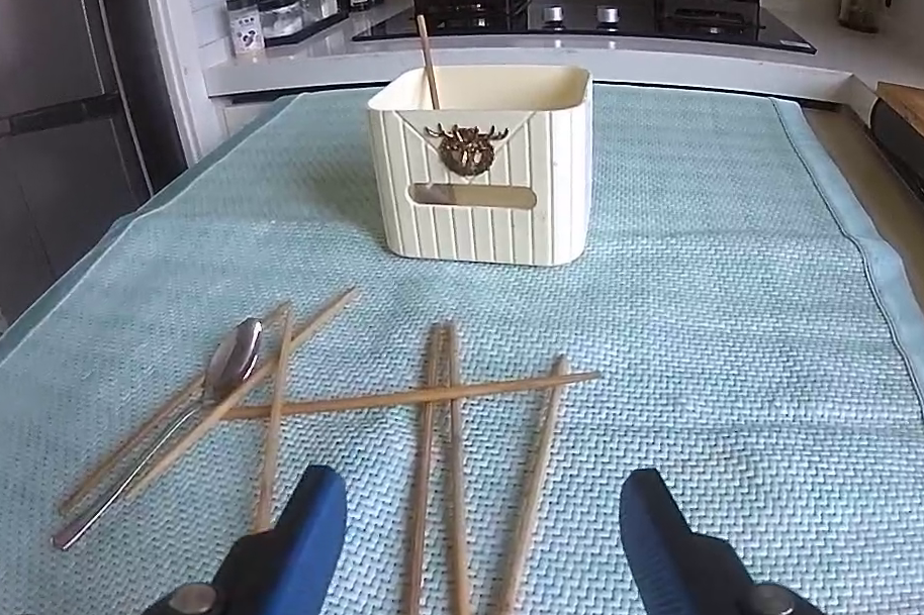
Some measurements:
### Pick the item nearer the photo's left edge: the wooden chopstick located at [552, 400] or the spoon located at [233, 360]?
the spoon

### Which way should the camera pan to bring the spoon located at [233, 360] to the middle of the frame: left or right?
left

